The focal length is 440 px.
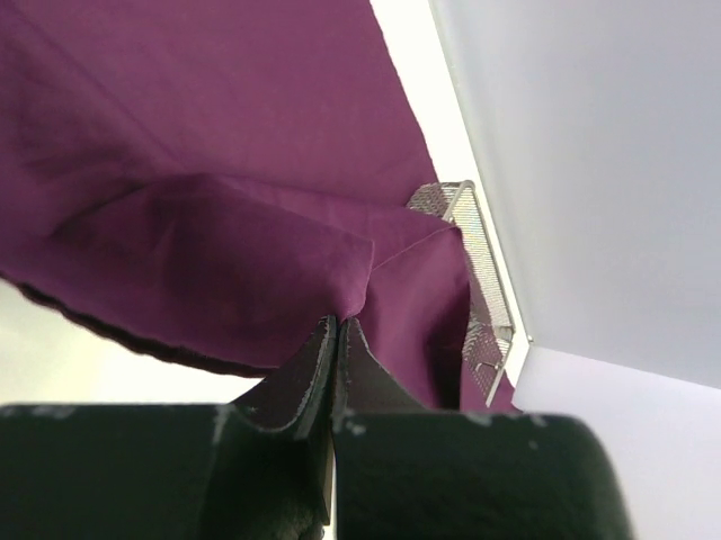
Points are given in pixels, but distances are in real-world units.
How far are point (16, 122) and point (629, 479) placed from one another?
1087 millimetres

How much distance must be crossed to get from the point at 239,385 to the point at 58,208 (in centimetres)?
19.0

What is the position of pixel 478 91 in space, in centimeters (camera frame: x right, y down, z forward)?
(16.7, -24.9, 60.2)

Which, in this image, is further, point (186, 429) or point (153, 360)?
point (153, 360)

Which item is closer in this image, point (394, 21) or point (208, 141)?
point (208, 141)

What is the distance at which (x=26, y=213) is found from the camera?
0.761ft

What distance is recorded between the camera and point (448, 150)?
0.607 metres

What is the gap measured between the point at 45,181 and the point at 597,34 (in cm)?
53.7

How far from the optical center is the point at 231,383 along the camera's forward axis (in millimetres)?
360

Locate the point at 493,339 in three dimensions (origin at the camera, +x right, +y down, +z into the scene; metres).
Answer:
(0.228, 0.111, 0.731)

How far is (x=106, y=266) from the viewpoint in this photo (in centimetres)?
23.8

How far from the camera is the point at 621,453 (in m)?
0.902

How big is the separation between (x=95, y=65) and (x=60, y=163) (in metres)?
0.061

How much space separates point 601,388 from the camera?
99.4 cm

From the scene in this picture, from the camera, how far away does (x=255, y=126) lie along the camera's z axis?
0.348m

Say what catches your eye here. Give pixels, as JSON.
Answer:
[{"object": "cloth", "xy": [203, 170]}]

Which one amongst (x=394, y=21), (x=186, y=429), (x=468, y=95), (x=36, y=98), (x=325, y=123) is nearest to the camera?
(x=186, y=429)

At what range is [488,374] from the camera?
70.3 centimetres
